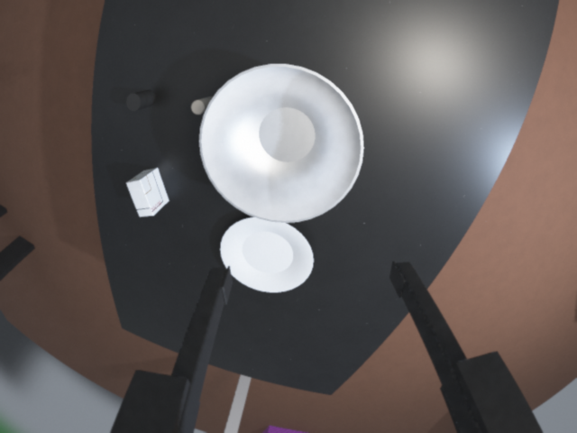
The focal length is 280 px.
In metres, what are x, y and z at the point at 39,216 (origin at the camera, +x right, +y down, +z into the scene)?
(-1.782, -0.003, 1.426)

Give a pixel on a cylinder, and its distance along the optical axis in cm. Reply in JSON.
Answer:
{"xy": [200, 105], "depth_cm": 33.1}

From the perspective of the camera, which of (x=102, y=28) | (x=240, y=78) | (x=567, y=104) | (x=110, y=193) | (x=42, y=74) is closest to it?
(x=240, y=78)

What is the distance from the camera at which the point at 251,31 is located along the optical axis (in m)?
0.32

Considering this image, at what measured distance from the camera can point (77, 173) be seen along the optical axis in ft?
3.93

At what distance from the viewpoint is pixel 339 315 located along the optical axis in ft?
1.82

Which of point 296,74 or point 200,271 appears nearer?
point 296,74

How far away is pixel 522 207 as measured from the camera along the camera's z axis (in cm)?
96.7

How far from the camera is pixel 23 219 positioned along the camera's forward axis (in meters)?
1.49

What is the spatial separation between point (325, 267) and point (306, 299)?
9.2 centimetres

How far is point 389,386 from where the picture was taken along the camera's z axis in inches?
70.70

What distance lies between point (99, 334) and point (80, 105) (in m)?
2.14

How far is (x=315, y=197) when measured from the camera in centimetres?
37.8

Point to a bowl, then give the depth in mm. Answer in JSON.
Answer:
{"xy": [281, 142], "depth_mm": 388}

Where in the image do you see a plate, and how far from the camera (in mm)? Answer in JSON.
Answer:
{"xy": [267, 254], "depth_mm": 492}

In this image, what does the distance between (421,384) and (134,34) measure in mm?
2531

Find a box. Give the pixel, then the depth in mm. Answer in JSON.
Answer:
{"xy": [148, 192], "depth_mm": 410}

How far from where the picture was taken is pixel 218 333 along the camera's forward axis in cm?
64.7

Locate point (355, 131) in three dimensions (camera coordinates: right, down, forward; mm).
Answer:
(79, -101, 311)

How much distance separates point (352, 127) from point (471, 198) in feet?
0.81

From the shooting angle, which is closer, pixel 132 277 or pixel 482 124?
pixel 482 124
